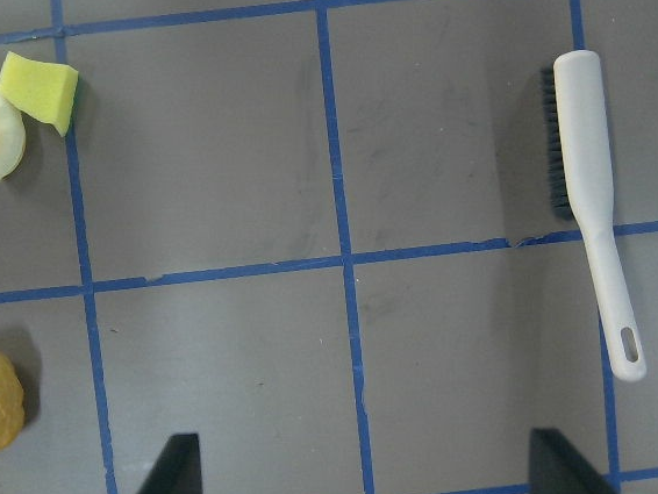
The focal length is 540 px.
Q1. What's the camera depth reading for the point at <574, 55>? Reply in plain English.
A1. Depth: 45.2 cm.

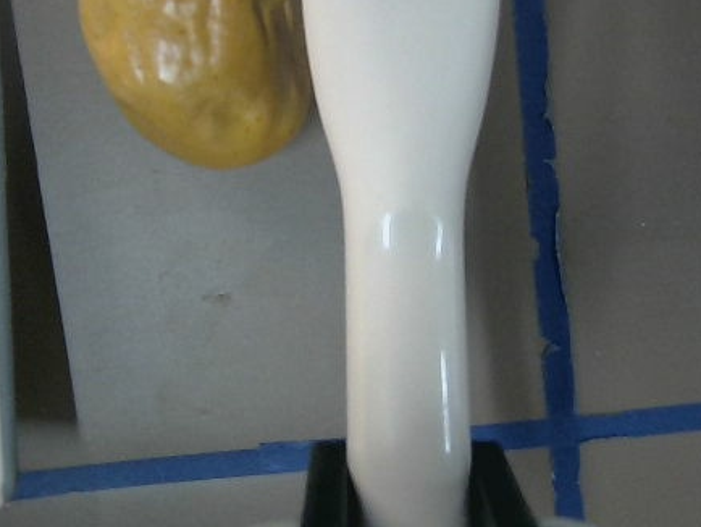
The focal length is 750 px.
Q2. What's the camera depth reading for the brush handle at pixel <404, 186>? Reply in plain English.
A2. Depth: 14.8 cm.

